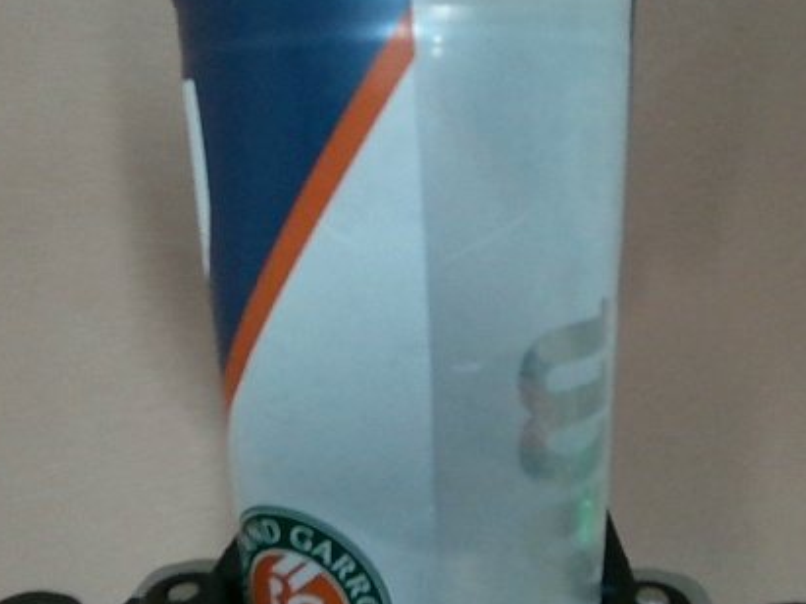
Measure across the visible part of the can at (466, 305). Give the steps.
True size ~ 5.7 cm
Edge pixels: (212, 305), (614, 305)
Size in pixels = 614 - 212 = 402 px
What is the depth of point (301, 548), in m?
0.11
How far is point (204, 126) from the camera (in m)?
0.10
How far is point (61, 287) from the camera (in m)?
0.17
